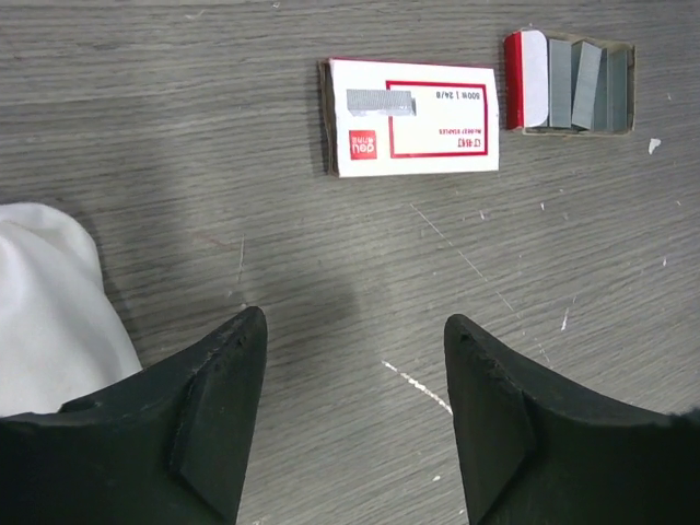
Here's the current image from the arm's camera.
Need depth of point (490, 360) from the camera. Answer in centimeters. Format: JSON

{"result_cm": 9.9}

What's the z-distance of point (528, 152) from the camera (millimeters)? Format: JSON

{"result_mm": 206}

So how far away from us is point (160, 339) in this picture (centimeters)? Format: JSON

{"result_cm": 15.1}

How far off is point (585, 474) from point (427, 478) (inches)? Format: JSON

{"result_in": 6.2}

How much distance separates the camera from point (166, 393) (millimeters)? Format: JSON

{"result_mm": 81}

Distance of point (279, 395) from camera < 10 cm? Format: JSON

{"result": false}

